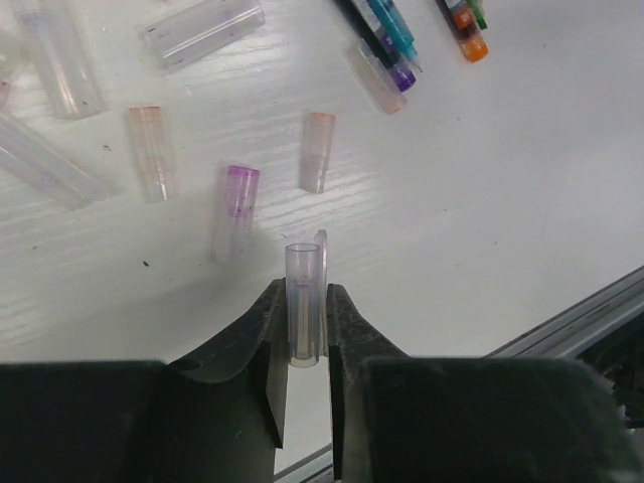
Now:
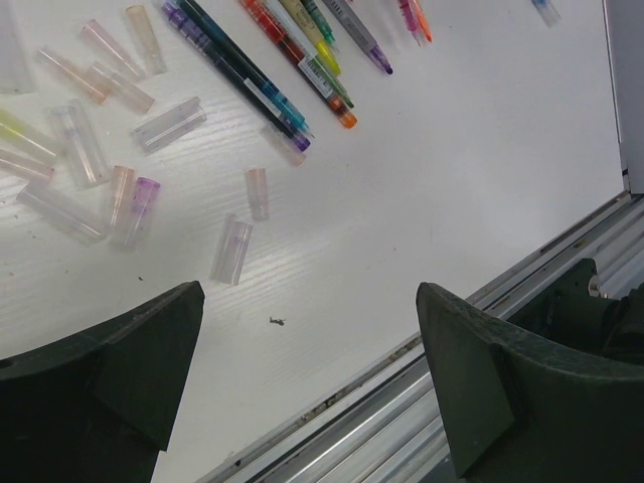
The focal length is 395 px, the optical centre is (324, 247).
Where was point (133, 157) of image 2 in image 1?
[142, 75]
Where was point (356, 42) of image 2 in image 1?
out of view
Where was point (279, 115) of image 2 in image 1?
[377, 28]
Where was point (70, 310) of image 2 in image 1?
[41, 303]
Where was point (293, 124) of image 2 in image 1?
[395, 46]
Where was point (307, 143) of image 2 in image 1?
[411, 79]
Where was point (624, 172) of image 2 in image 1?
out of view
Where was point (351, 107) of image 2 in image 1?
[483, 27]
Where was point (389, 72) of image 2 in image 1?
out of view
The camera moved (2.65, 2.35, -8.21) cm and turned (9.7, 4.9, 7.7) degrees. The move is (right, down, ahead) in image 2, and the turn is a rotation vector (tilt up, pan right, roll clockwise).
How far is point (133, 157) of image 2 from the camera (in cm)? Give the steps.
In image 1: (142, 75)
Lens distortion: small
Without the rotation = (142, 75) rotated by (-9.7, -4.9, -7.7) degrees = (93, 171)
Shift in x = 93 - 133 = -40 px
Pixels from centre = 93 - 324 = -231 px
Depth = (focal length * move right - pixels from centre * move ahead) / shift = (395 * 2.65 - (-231) * (-8.21)) / (-40) = (1046.75 - 1896.51) / (-40) = -849.76 / (-40) = 21.2 cm
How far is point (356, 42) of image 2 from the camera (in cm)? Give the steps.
In image 1: out of view, so can't triangulate
Estimated depth ≈ 28.8 cm
